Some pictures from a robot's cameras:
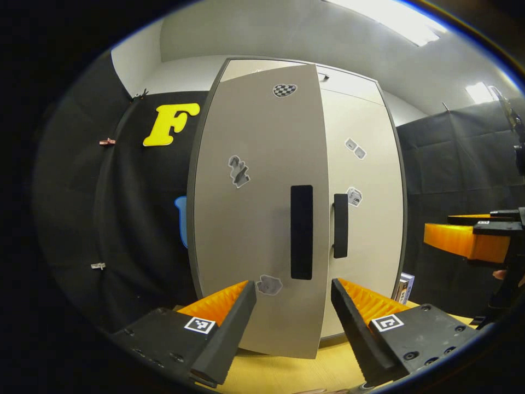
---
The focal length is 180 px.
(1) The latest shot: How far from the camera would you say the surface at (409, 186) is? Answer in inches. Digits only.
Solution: 33.6
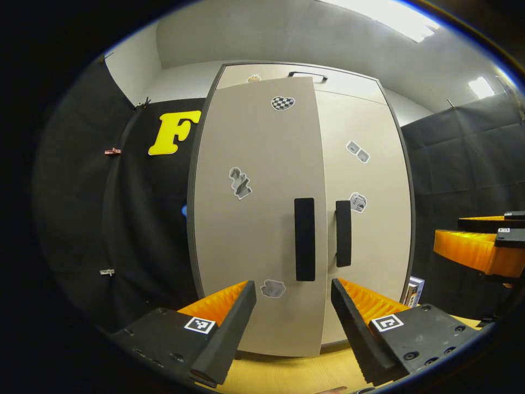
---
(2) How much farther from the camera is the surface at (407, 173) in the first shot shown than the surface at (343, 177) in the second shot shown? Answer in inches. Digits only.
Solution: 21.2
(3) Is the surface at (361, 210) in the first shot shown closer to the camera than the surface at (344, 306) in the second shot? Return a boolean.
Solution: false
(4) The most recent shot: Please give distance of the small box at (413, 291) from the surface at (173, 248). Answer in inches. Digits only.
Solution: 42.1
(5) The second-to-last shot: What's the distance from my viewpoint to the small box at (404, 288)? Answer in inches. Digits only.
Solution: 16.0
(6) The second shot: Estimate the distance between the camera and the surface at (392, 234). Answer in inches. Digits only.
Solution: 12.2
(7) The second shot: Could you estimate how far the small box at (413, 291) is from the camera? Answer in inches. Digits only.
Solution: 14.1
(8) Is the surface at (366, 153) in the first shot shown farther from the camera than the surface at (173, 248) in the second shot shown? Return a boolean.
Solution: false
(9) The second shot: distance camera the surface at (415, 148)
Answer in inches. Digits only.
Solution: 30.8
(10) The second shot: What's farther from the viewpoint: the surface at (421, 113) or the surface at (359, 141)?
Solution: surface at (421, 113)
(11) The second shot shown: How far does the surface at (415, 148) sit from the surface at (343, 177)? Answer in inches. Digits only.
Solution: 39.6
